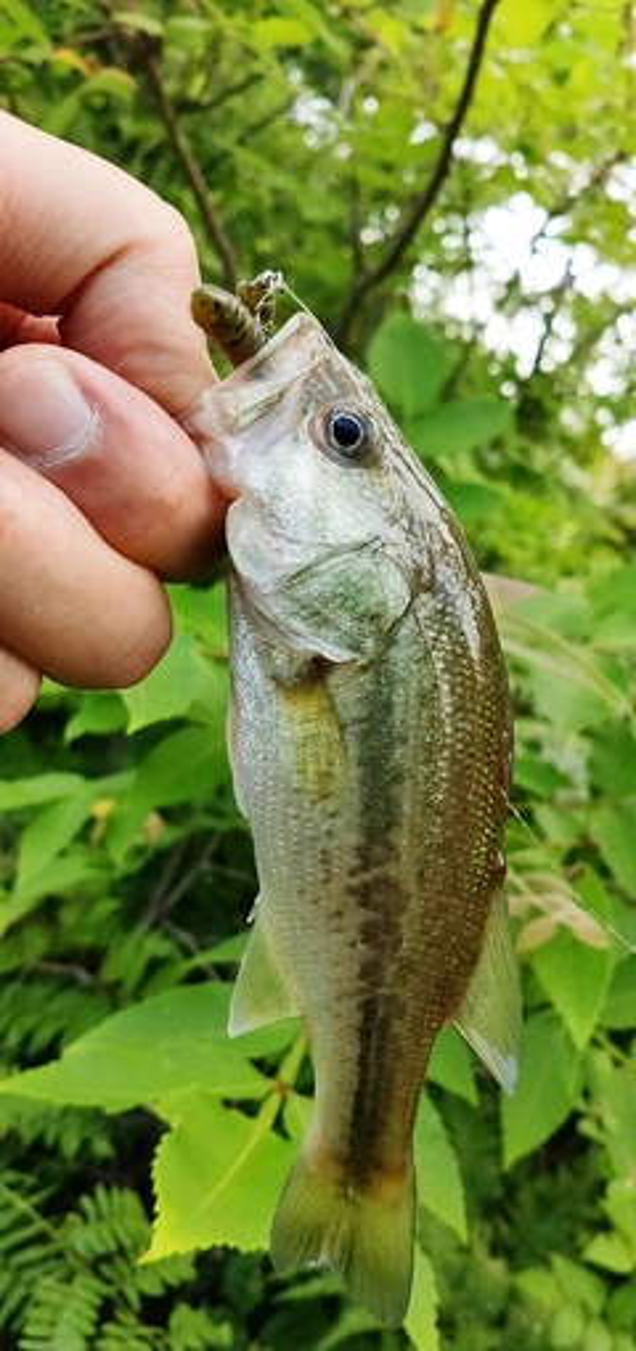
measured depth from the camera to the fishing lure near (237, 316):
24 cm
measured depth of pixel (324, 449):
27 cm
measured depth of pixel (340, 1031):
29 cm
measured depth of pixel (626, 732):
36 cm
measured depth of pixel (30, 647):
26 cm
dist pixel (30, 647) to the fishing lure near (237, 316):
6 cm
